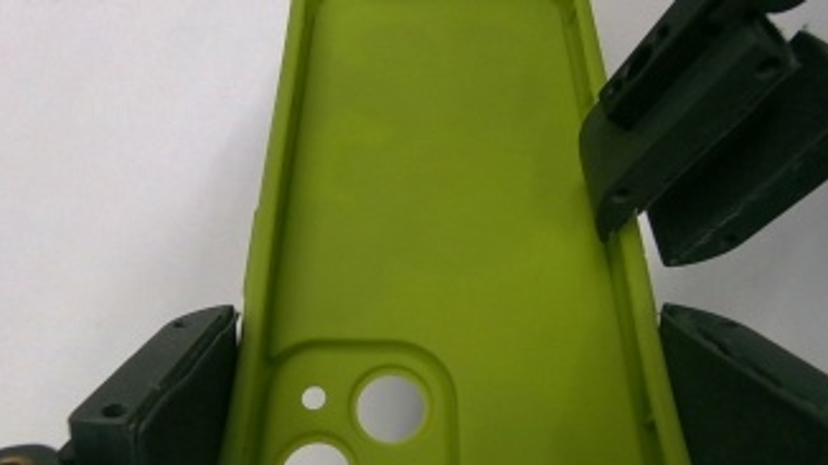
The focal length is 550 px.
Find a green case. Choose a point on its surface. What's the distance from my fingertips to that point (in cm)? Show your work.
Where the fingertips would meet: at (433, 341), depth ≈ 11.4 cm
Green case: at (440, 280), depth ≈ 9.8 cm
Forward = object depth - fingertip depth = 9.8 - 11.4 = -1.6 cm
Right of the fingertips ≈ 0.0 cm
Down from the fingertips ≈ -1.2 cm
Straight-line distance = √(forward² + right² + down²) = √((-1.6)² + 0.0² + (-1.2)²) = 2.0 cm
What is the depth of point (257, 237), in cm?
9.7
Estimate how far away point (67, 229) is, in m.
0.23
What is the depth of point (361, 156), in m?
0.11
